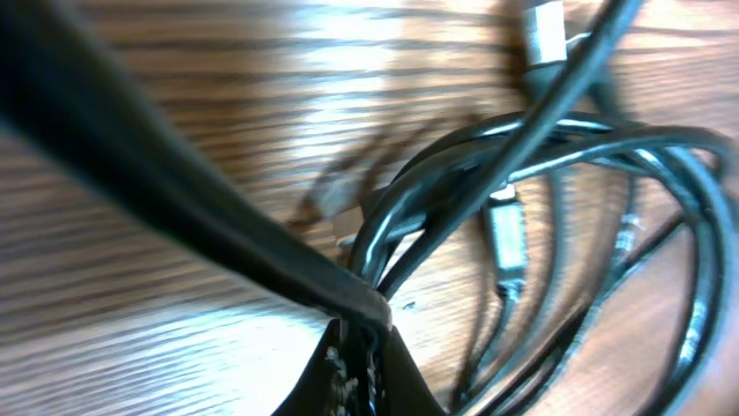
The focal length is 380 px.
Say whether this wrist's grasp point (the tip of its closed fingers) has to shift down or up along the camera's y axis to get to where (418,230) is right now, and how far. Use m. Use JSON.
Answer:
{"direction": "up", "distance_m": 0.028}

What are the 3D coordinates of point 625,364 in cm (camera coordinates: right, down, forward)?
(12.8, 7.9, 18.7)

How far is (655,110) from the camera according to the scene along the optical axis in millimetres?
115

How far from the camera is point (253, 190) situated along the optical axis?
0.080 metres

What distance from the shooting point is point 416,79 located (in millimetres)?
82

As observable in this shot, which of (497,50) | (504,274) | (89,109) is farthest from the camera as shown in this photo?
(504,274)

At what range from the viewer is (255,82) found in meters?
0.071

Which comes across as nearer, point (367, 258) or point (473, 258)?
point (367, 258)

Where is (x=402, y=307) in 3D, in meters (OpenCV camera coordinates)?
(0.009, 0.029, 0.111)

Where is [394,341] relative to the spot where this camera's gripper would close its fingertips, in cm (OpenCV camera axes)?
(0.6, -0.5, -1.5)

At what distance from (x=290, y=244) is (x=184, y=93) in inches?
1.47

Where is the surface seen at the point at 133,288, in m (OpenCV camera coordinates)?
(-0.050, 0.017, 0.079)

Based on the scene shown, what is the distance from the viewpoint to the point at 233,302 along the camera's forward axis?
89 millimetres

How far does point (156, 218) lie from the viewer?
0.072 meters

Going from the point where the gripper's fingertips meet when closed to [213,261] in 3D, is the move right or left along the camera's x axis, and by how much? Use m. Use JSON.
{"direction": "left", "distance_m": 0.033}

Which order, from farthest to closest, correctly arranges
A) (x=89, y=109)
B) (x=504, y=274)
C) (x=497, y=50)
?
(x=504, y=274) → (x=497, y=50) → (x=89, y=109)

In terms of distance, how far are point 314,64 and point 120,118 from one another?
0.036 metres

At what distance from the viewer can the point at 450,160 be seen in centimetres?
8.6

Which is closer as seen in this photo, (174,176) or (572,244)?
(174,176)

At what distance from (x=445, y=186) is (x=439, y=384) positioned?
3.23 inches

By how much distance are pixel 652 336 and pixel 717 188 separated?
10.1 cm

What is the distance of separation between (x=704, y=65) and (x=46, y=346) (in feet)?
0.620

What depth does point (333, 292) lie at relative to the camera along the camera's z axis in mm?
91

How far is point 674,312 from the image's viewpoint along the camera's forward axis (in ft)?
0.603

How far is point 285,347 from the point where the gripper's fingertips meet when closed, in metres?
0.023

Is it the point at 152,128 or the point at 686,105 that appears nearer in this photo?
the point at 152,128

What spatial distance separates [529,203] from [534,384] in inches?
3.43
